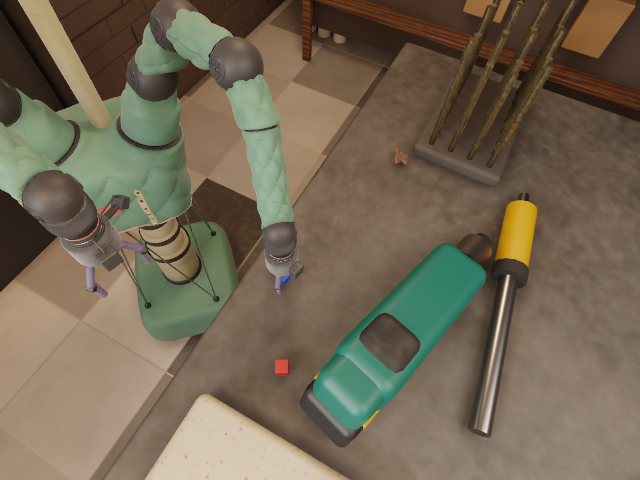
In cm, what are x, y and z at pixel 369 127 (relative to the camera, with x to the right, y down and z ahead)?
(17.8, -40.4, 142.6)

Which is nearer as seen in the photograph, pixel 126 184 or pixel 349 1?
pixel 126 184

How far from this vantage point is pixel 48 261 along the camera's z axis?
2.034 m

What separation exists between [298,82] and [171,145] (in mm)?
1942

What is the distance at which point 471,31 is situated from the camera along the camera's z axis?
2.350 meters

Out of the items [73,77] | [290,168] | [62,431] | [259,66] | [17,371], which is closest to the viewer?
[259,66]

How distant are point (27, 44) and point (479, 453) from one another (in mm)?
2120

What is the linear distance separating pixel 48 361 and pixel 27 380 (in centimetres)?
10.3

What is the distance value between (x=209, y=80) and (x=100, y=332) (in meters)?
1.822

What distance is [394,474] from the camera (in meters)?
0.884

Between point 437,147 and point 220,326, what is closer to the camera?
point 220,326

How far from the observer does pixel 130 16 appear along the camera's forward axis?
206.1cm

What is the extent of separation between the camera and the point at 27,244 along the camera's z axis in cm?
196.2

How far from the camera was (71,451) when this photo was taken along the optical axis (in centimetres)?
161.4

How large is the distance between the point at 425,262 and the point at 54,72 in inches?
67.80

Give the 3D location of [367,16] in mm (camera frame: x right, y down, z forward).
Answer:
(292, -1376, 2444)

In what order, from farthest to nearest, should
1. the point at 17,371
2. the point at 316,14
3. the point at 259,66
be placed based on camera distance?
the point at 316,14, the point at 17,371, the point at 259,66

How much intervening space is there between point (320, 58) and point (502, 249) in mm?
2343

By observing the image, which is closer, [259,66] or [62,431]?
[259,66]

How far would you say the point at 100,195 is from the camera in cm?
106.3

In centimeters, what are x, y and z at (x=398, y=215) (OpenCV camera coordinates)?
(24.5, -7.6, 123.8)

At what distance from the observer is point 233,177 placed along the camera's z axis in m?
2.359

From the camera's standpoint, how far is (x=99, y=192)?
1.053 meters
